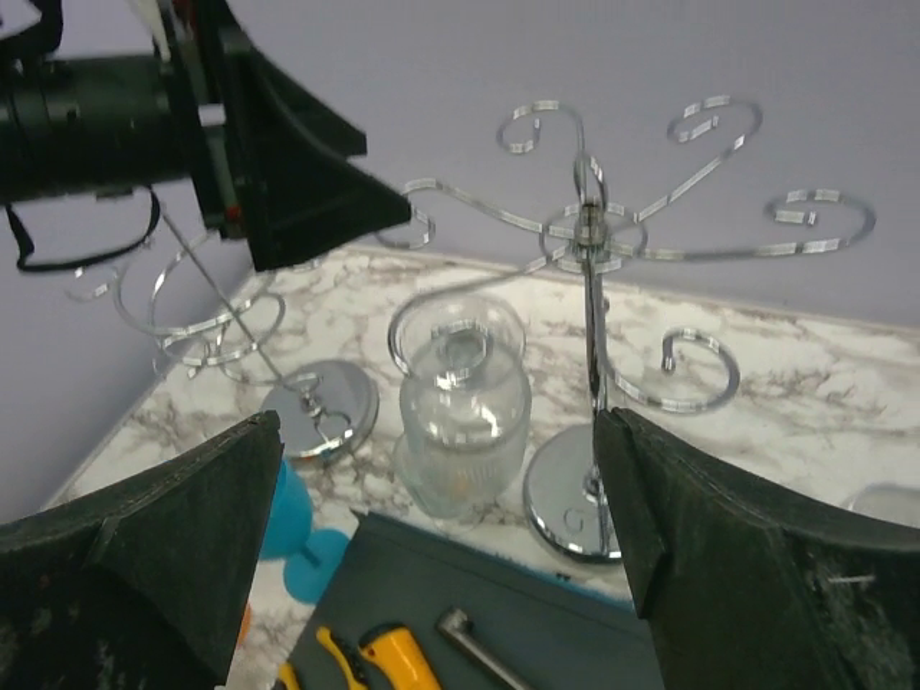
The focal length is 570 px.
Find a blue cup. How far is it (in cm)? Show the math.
Location: (289, 528)
Edges: (282, 557), (300, 479)
Apparent size = √((300 - 282)² + (557 - 479)²) = 80 px
Physical size ≈ 6.5 cm
Distance = focal length × physical size / apparent size = 570 × 6.5 / 80 = 46.3 cm
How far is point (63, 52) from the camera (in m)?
0.646
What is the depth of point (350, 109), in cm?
70.0
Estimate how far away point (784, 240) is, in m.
0.591
